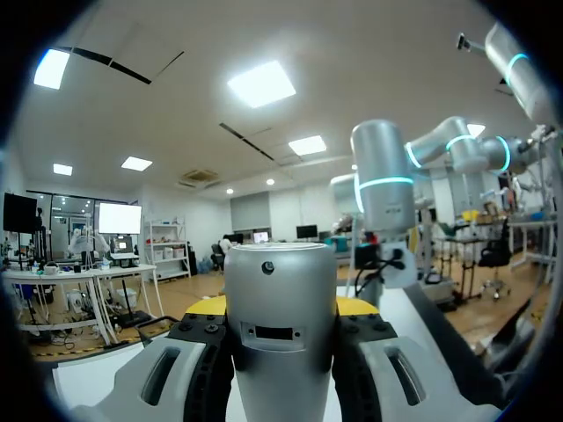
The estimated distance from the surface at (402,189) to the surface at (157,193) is 5.426 metres.
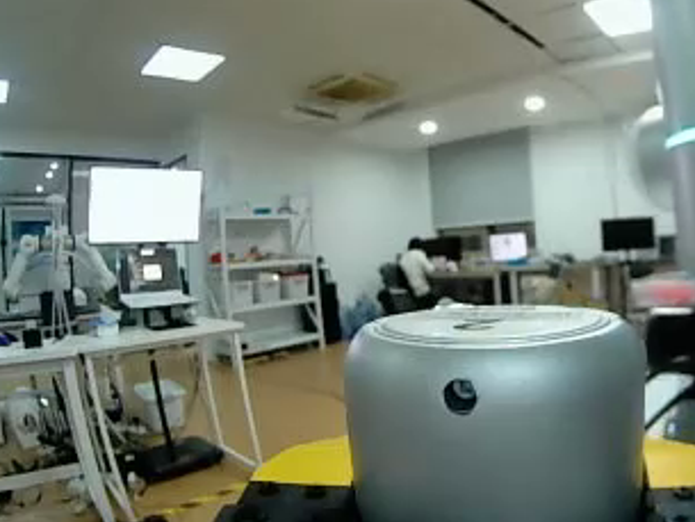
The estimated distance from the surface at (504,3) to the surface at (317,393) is 3.067 metres.
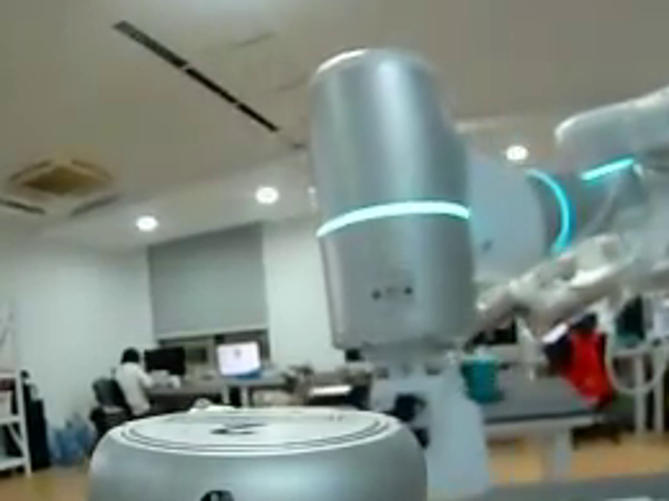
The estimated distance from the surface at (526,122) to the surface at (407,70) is 4.107 metres.
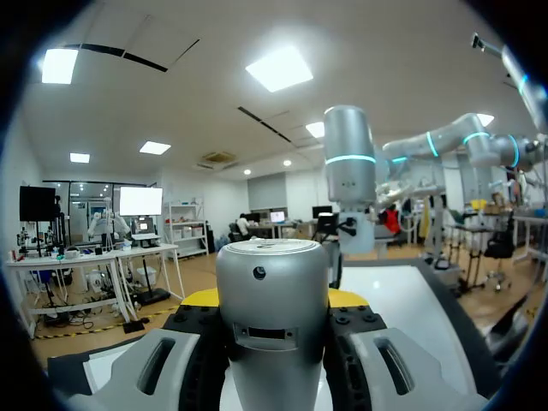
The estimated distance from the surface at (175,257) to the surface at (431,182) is 3.068 metres.
